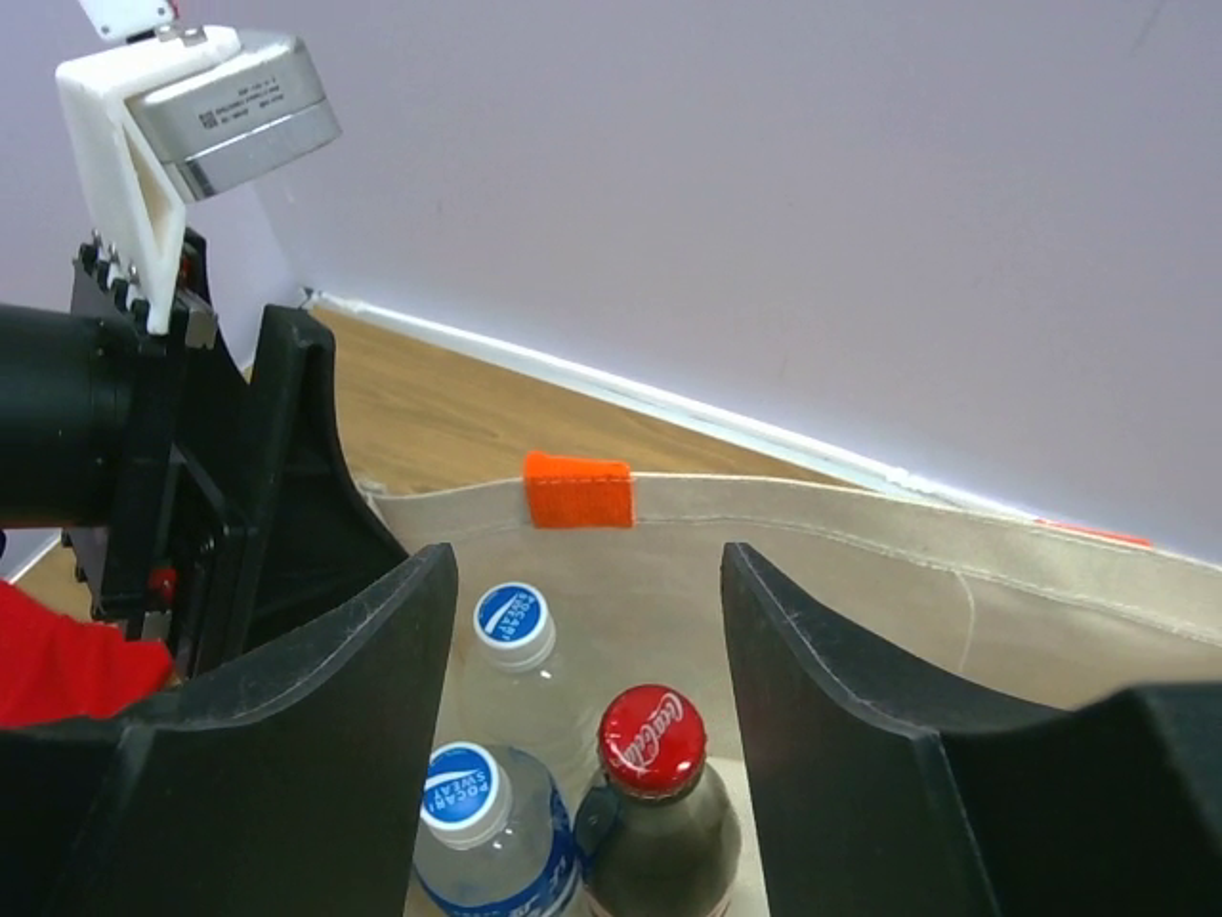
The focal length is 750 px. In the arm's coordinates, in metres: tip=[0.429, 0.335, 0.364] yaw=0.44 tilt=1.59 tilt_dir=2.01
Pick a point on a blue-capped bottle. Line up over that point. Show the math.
Blue-capped bottle: at (493, 841)
Going straight down, the gripper lands at: (603, 691)
Error right in the picture ≈ -0.043 m
Error up in the picture ≈ -0.013 m
Picture right, in the arm's axes = (cos(yaw), sin(yaw)) = (cos(0.44), sin(0.44)) = (0.905, 0.426)
Picture up, in the arm's axes = (-sin(yaw), cos(yaw)) = (-0.426, 0.905)
Move = error right × picture right + error up × picture up = -0.043 × (0.905, 0.426) + (-0.013) × (-0.426, 0.905) = (-0.033, -0.030) m
Goal = tip + move = (0.429, 0.335) + (-0.033, -0.030) = (0.396, 0.305) m
Length of the move = √((-0.033)² + (-0.030)²) = 0.045 m
Already lined up (within 0.02 m)? 0.045 ≥ 0.02, so no
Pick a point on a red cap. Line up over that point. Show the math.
Red cap: at (652, 734)
Going straight down, the gripper lands at: (603, 691)
Error right in the picture ≈ 0.012 m
Error up in the picture ≈ -0.011 m
Picture right, in the arm's axes = (cos(yaw), sin(yaw)) = (cos(0.44), sin(0.44)) = (0.905, 0.426)
Picture up, in the arm's axes = (-sin(yaw), cos(yaw)) = (-0.426, 0.905)
Move = error right × picture right + error up × picture up = 0.012 × (0.905, 0.426) + (-0.011) × (-0.426, 0.905) = (0.016, -0.005) m
Goal = tip + move = (0.429, 0.335) + (0.016, -0.005) = (0.445, 0.330) m
Length of the move = √(0.016² + (-0.005)²) = 0.017 m
Already lined up (within 0.02 m)? 0.017 < 0.02, so yes
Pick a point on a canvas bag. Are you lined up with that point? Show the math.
Canvas bag: at (1041, 612)
Going straight down, the gripper lands at: (603, 691)
Error right in the picture ≈ 0.154 m
Error up in the picture ≈ 0.052 m
Picture right, in the arm's axes = (cos(yaw), sin(yaw)) = (cos(0.44), sin(0.44)) = (0.905, 0.426)
Picture up, in the arm's axes = (-sin(yaw), cos(yaw)) = (-0.426, 0.905)
Move = error right × picture right + error up × picture up = 0.154 × (0.905, 0.426) + 0.052 × (-0.426, 0.905) = (0.117, 0.113) m
Goal = tip + move = (0.429, 0.335) + (0.117, 0.113) = (0.546, 0.448) m
Length of the move = √(0.117² + 0.113²) = 0.163 m
Lined up (within 0.02 m)? 0.163 ≥ 0.02, so no
